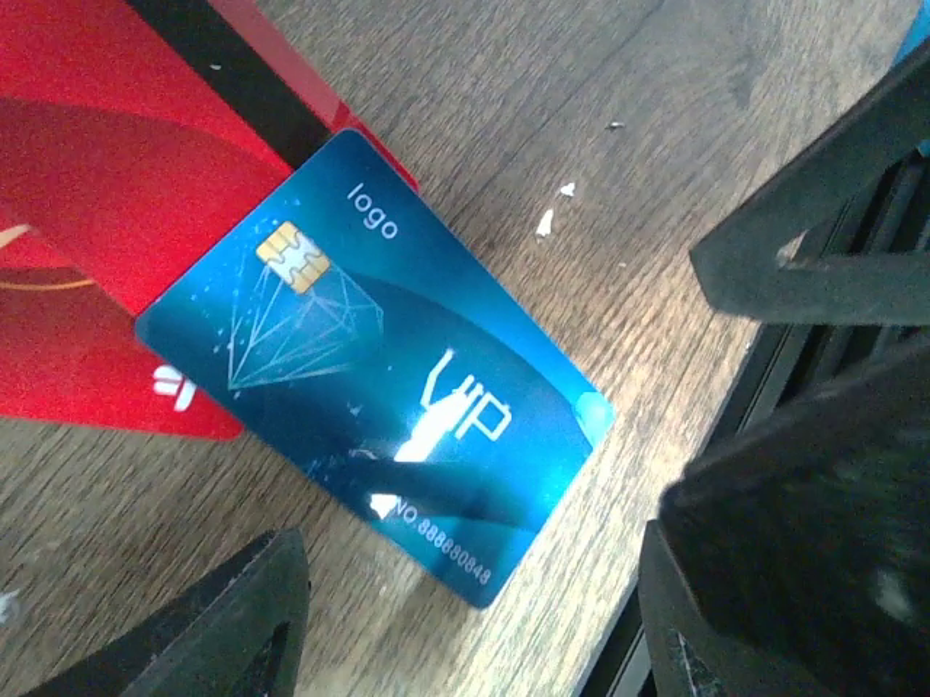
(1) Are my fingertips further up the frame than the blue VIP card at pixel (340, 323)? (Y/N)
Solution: N
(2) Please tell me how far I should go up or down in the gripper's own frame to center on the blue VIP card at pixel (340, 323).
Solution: up 3.2 centimeters
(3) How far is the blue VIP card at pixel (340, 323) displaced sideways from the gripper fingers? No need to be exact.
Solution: left 1 inch
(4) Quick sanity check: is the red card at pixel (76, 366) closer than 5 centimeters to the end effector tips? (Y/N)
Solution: N
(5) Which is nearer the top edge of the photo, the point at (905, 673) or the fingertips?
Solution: the fingertips
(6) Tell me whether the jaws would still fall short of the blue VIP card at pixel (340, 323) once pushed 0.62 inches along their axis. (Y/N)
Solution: Y
